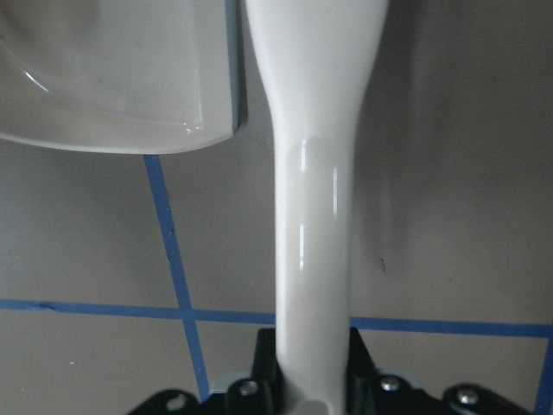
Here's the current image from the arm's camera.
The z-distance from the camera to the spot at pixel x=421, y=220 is 0.23 m.
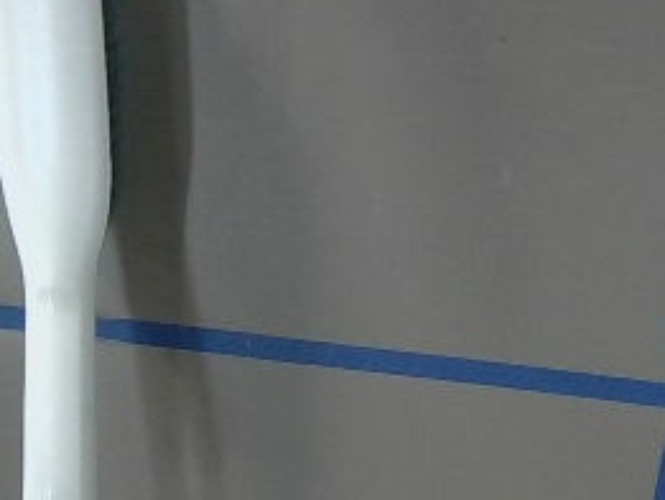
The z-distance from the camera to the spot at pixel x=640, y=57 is 0.44 m.
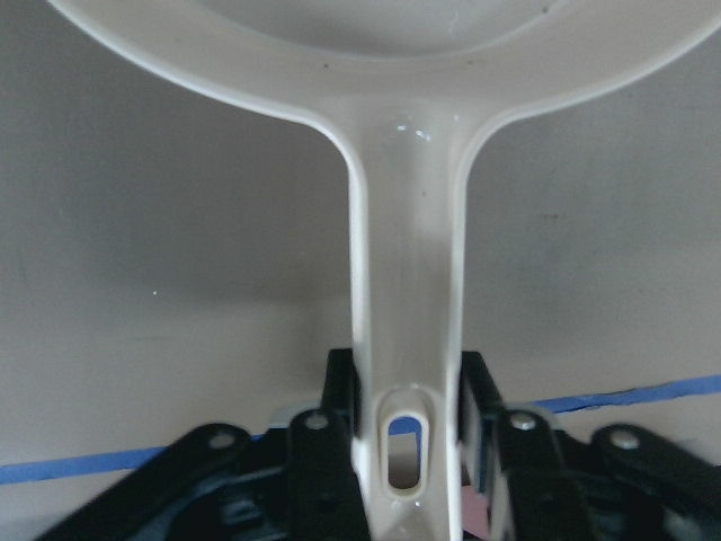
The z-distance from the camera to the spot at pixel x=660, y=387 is 0.24 m.
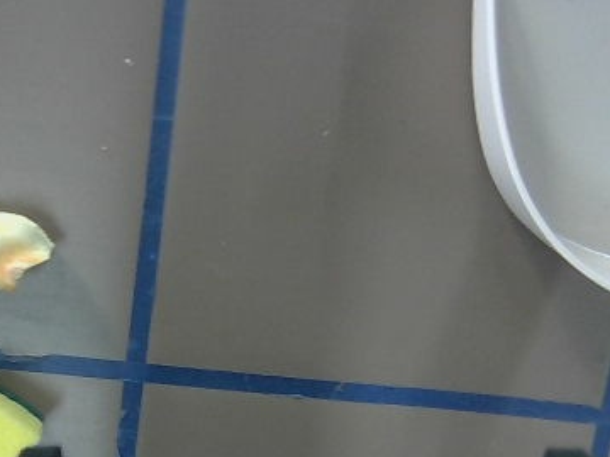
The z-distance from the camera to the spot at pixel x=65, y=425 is 0.36 m.
